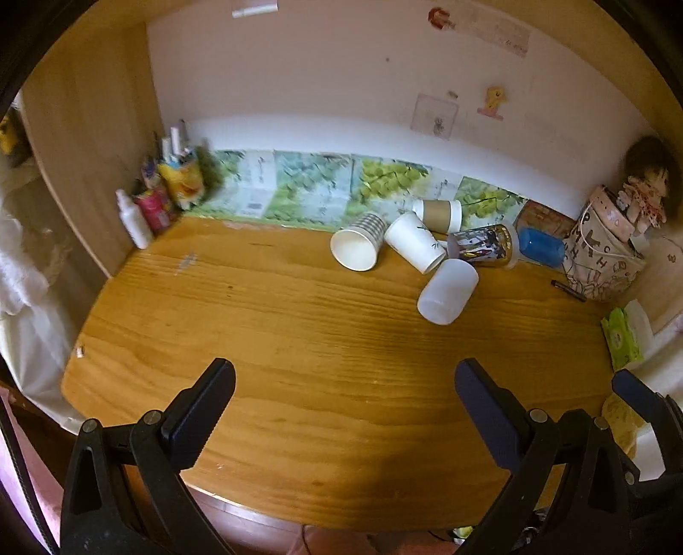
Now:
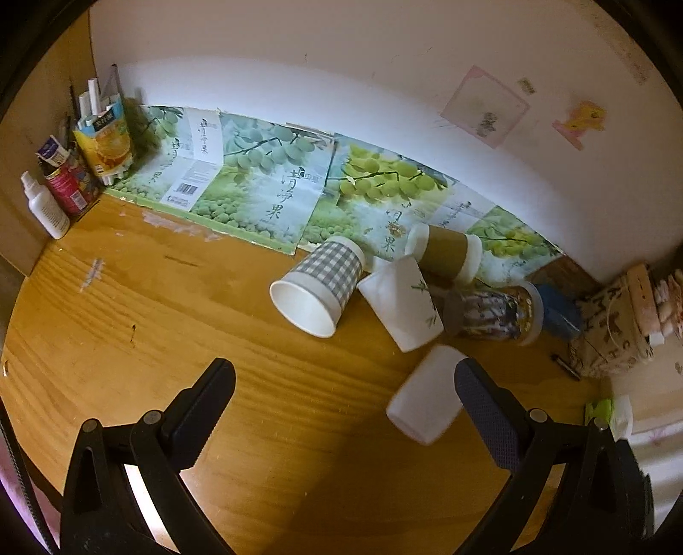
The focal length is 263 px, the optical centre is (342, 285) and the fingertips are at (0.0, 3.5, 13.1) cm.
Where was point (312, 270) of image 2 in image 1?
[356, 224]
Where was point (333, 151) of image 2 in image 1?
[352, 166]
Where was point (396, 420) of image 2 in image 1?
[426, 307]
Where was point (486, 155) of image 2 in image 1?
[445, 145]
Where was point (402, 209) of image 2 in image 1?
[404, 197]
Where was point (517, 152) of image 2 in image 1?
[463, 137]
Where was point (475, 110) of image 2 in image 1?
[428, 119]
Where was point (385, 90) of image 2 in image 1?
[375, 121]
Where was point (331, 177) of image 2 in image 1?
[353, 185]
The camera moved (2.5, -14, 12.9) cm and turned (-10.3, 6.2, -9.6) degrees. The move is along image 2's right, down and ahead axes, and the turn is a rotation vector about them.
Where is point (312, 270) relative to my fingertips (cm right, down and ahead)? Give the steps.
In image 1: (356, 224)
Lens distortion: small
Without the rotation = (356, 224) rotated by (10.3, -6.2, 9.6) degrees = (342, 173)
Disparity in y = 173 − 270 = -97 px
Pixels from centre = 173 − 285 = -112 px
Depth = (focal length × move down − pixels from centre × move ahead) ÷ disparity = (263 × (-14) − (-112) × 12.9) ÷ (-97) = (-3682 − (-1444.8)) ÷ (-97) = -2237.2 ÷ (-97) = 23.1 cm
Right of the camera = (x − centre x) × depth ÷ focal length = (312 − 342) × 23.1 ÷ 263 = -2.6 cm
Down from the camera = (y − centre y) × depth ÷ focal length = (270 − 285) × 23.1 ÷ 263 = -1.3 cm
Offset = (right, down, depth) − fingertips = (-2.6, -1.3, 23.1) − (0.0, 3.5, 13.1) = (-2.6, -4.8, 10.0) cm
Between the fingers? no
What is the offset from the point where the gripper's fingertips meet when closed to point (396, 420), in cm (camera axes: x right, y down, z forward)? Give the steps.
In image 1: (426, 307)
Lens distortion: too large to triangulate
Depth ≈ 22.3 cm
Right of the camera ≈ 5.1 cm
Down from the camera ≈ 12.9 cm
Offset = (right, down, depth) − fingertips = (5.1, 12.9, 22.3) − (0.0, 3.5, 13.1) = (5.1, 9.4, 9.2) cm
Between the fingers? no
